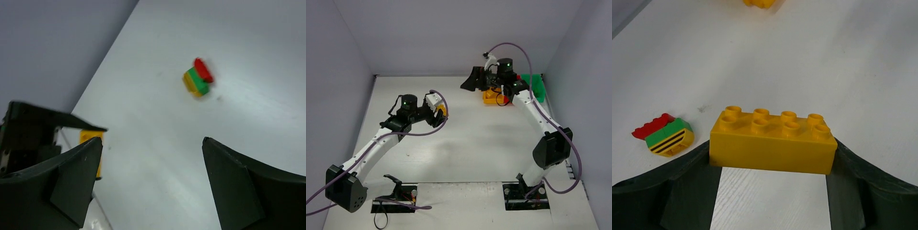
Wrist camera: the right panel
**Work out how far left or right the long yellow eight-stud brick located at (773, 142) is from the claw. Use a full sentence.**
Compared with the fingertips, the long yellow eight-stud brick located at (773, 142) sits off to the side by 0.3 cm to the right.

**From the camera, how far is the long yellow eight-stud brick located at (773, 142)? Use a full sentence.**
From the viewpoint of this photo, the long yellow eight-stud brick located at (773, 142) is 10.8 cm away.

